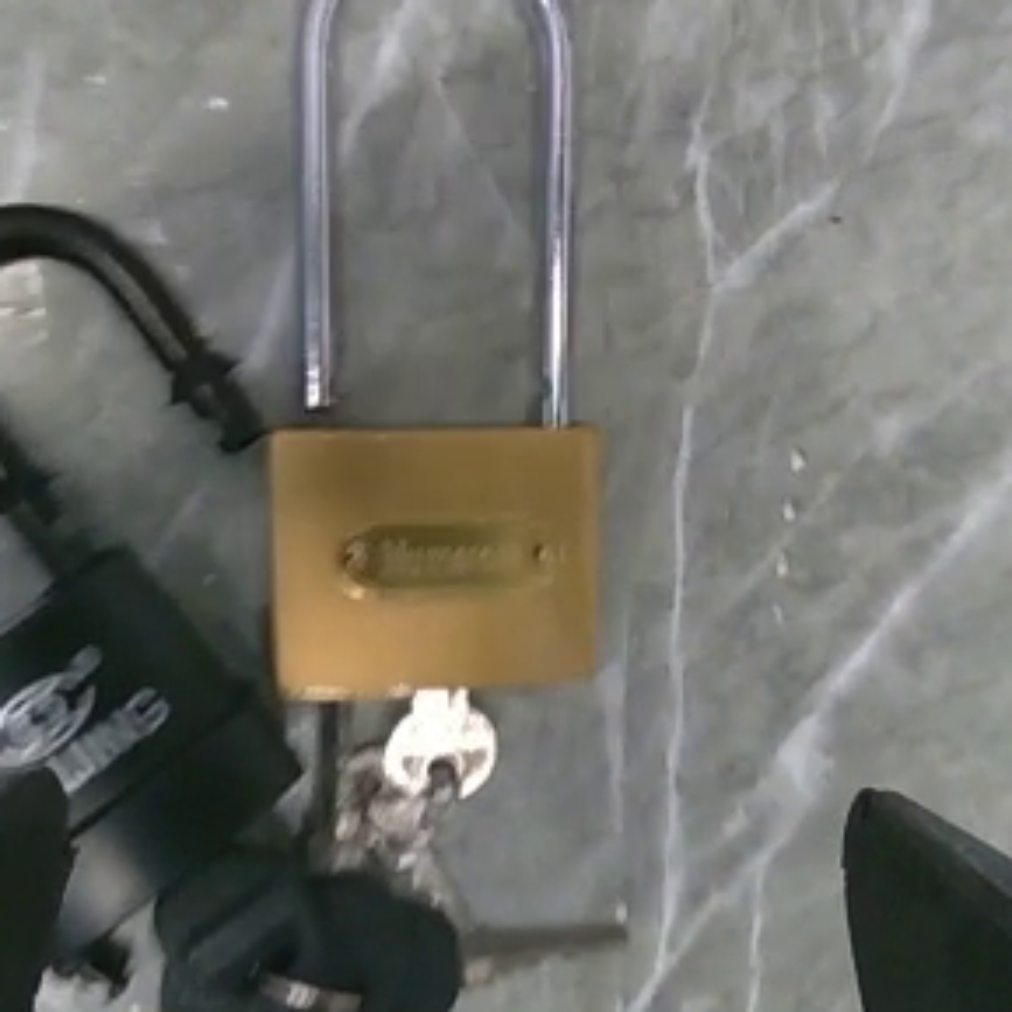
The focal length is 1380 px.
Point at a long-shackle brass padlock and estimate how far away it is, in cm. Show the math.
Pixel: (435, 555)
Endpoints: (302, 301), (569, 301)
Size in pixels = 569 − 302 = 267 px
Real size ≈ 4.6 cm
Depth = focal length × real size ÷ size in pixels = 1380 × 4.6 ÷ 267 = 23.8 cm
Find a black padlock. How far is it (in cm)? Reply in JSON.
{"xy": [103, 688], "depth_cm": 21.1}
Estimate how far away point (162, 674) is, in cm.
21.5
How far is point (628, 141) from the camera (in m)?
0.24
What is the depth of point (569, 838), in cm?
26.7
